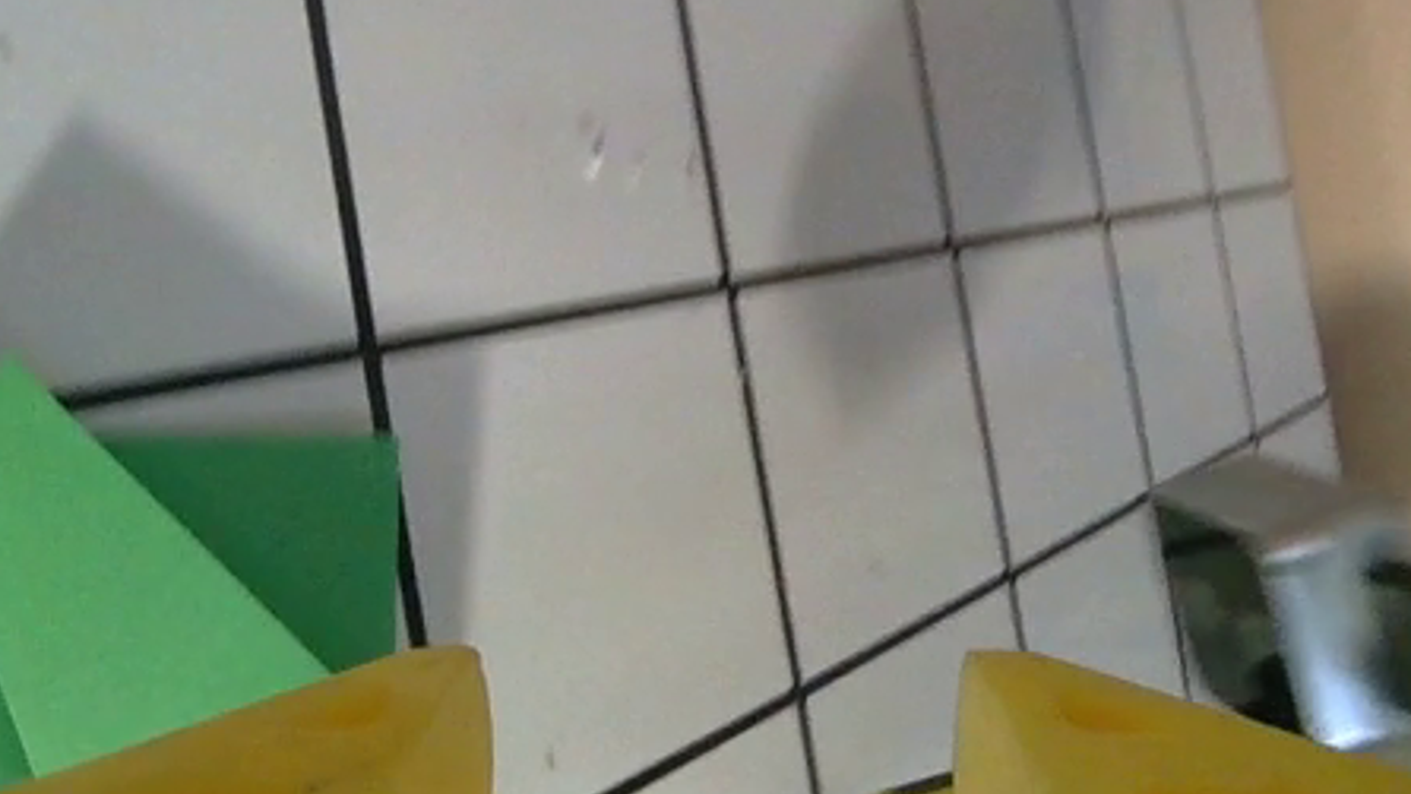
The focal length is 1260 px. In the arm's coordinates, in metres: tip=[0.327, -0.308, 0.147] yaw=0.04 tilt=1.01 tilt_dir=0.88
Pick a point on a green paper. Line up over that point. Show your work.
Green paper: pixel (124, 640)
Spot straight below the gripper: (59, 623)
Gap right in the image ≈ 0.009 m
Gap up in the image ≈ -0.002 m
Image right, in the arm's axes = (cos(yaw), sin(yaw)) = (cos(0.04), sin(0.04)) = (0.999, 0.040)
Image up, in the arm's axes = (-sin(yaw), cos(yaw)) = (-0.040, 0.999)
Move = gap right × image right + gap up × image up = 0.009 × (0.999, 0.040) + (-0.002) × (-0.040, 0.999) = (0.009, -0.002) m
Target = tip + move = (0.327, -0.308) + (0.009, -0.002) = (0.336, -0.310) m
Distance to move = √(0.009² + (-0.002)²) = 0.009 m
Lined up before the move (within 0.02 m)? 0.009 < 0.02, so yes
